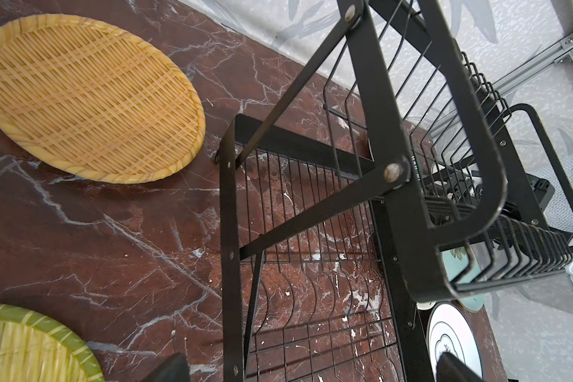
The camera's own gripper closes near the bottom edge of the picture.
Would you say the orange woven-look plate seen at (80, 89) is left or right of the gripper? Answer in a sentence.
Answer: To line up with the orange woven-look plate, the gripper must shift left.
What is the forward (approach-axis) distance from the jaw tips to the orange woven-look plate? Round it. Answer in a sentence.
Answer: The remaining forward travel before the fingers are even with the orange woven-look plate is 9 inches.
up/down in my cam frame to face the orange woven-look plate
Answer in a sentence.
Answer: For the fingers to point right at the orange woven-look plate, the wrist-cam view says move up.
